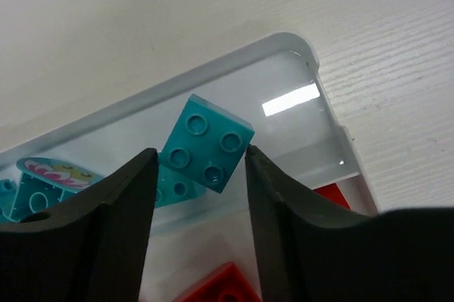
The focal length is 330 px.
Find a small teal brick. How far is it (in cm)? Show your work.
Location: (208, 141)
Opposite edges: (174, 127), (239, 161)
Apparent size = √((239 − 174)² + (161 − 127)²) = 73 px
Real size ≈ 3.3 cm
Distance = focal length × real size ÷ apparent size = 330 × 3.3 ÷ 73 = 14.9 cm
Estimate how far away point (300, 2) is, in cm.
20.1
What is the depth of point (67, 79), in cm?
24.0
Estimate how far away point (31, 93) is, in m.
0.248
